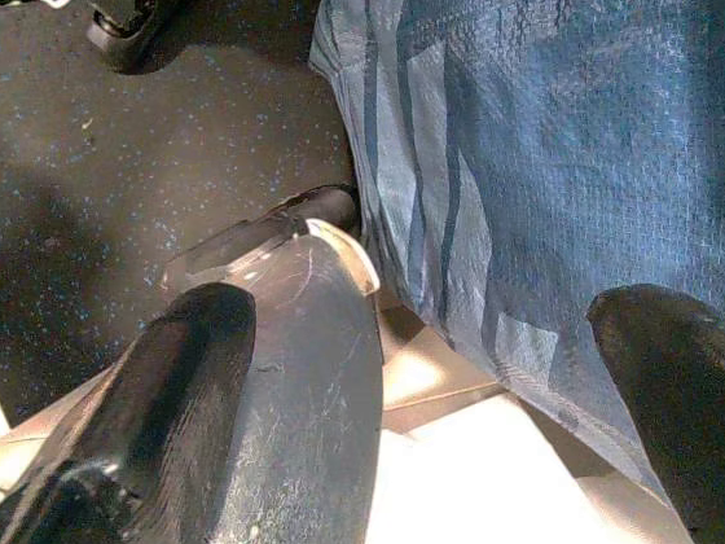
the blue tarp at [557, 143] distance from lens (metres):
0.179
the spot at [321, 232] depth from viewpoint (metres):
0.267
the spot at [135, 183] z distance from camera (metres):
0.579
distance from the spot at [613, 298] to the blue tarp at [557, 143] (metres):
0.096
